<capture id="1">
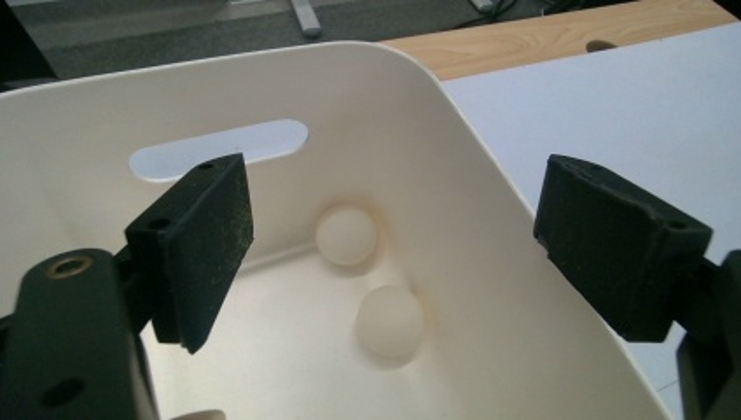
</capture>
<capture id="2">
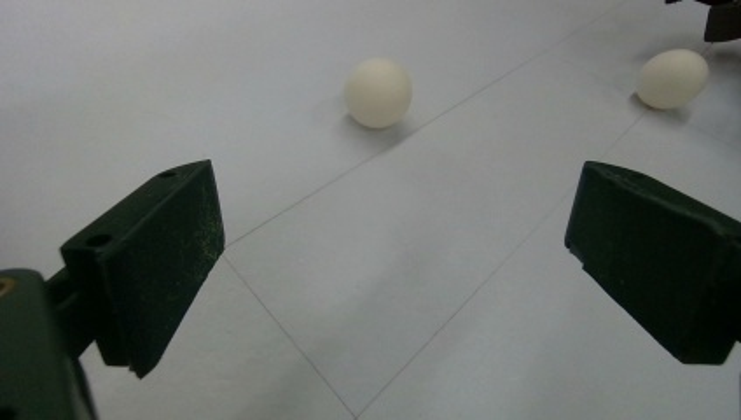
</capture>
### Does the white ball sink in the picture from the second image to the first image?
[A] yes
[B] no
A

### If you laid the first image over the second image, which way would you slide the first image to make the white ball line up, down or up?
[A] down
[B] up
B

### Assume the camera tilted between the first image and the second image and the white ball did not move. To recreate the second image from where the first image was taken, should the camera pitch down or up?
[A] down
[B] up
A

